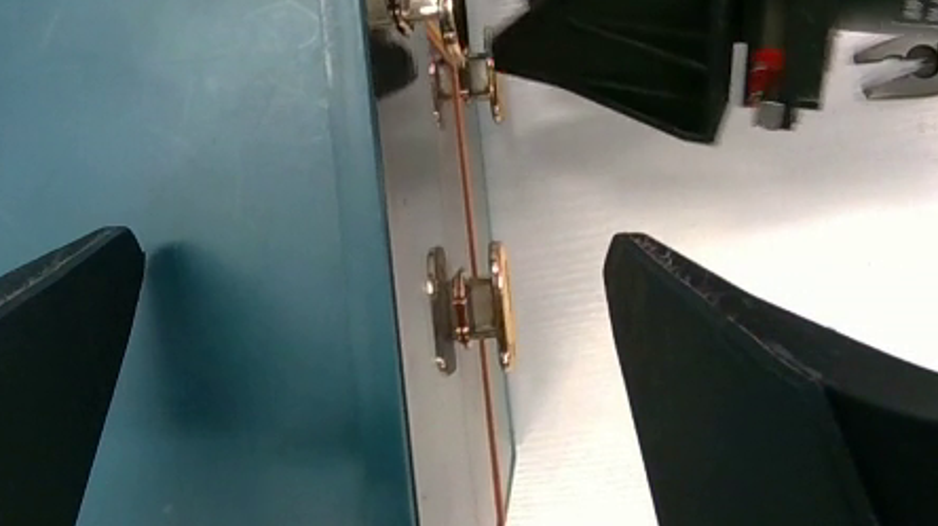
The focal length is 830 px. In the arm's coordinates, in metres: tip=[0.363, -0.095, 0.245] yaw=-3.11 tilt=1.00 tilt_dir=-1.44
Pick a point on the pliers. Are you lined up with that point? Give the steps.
Pliers: pixel (932, 77)
Where the gripper would land if lowered straight down: (371, 248)
Error right in the picture: about 0.190 m
Error up in the picture: about 0.070 m
Picture right, in the arm's axes = (cos(yaw), sin(yaw)) = (cos(-3.11), sin(-3.11)) = (-1.000, -0.032)
Picture up, in the arm's axes = (-sin(yaw), cos(yaw)) = (0.032, -1.000)
Move = error right * picture right + error up * picture up = 0.190 * (-1.000, -0.032) + 0.070 * (0.032, -1.000) = (-0.188, -0.076) m
Target = tip + move = (0.363, -0.095) + (-0.188, -0.076) = (0.175, -0.171) m
Distance to move = sqrt((-0.188)^2 + (-0.076)^2) = 0.203 m
Lined up (within 0.02 m)? 0.203 >= 0.02, so no
